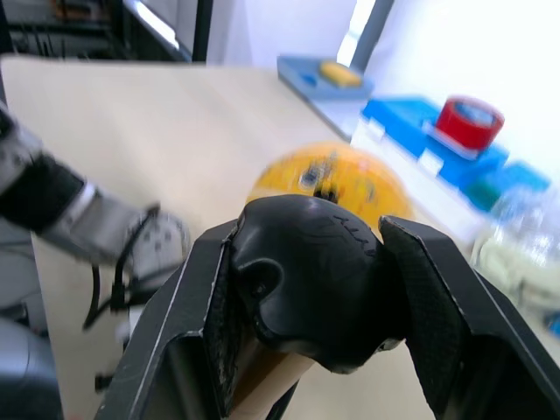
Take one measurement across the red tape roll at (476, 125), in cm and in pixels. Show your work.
True size: about 9.1 cm
Endpoints: (445, 105), (494, 137)
Apparent size = sqrt((494 - 445)^2 + (137 - 105)^2) = 59 px
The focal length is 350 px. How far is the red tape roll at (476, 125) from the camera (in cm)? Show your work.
Distance from the camera = focal length * true size / apparent size = 350 * 9.1 / 59 = 54.0 cm
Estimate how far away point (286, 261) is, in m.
0.072
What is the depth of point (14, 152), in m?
0.231
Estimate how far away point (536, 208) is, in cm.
42.9
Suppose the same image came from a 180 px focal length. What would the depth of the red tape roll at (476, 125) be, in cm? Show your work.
Distance from the camera = focal length * true size / apparent size = 180 * 9.1 / 59 = 27.8 cm
